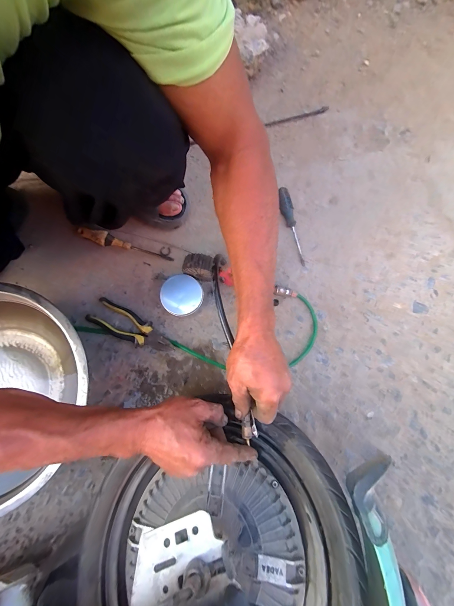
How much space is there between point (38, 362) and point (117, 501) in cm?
30.3

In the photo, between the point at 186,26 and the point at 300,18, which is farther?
the point at 300,18

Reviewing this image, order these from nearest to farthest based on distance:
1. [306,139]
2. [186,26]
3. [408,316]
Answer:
[186,26]
[408,316]
[306,139]

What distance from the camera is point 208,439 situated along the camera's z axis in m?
0.279

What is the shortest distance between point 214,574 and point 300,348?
368 mm

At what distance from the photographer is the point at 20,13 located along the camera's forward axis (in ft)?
0.454

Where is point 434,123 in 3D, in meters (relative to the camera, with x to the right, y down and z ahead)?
(0.559, -0.482, 0.636)

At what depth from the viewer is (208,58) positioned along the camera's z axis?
180 millimetres

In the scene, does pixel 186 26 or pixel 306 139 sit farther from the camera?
pixel 306 139

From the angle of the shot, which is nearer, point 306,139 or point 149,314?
point 149,314

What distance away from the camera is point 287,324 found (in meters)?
0.521

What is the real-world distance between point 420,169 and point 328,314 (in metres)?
0.469

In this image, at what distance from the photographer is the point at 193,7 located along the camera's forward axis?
0.159 metres

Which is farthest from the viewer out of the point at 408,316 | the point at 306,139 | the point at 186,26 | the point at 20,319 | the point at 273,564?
the point at 306,139

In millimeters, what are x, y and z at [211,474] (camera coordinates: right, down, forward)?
(-20, 225, 310)

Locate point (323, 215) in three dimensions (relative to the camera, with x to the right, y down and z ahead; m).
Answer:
(0.238, -0.216, 0.582)

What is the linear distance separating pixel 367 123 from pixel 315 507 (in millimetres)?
844

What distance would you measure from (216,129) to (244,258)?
0.438ft

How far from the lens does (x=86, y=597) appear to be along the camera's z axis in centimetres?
27.9

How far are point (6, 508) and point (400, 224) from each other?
0.936m

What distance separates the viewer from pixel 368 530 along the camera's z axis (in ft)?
0.833

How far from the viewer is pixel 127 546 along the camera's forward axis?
0.961ft

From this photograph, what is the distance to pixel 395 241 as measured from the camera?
0.569m
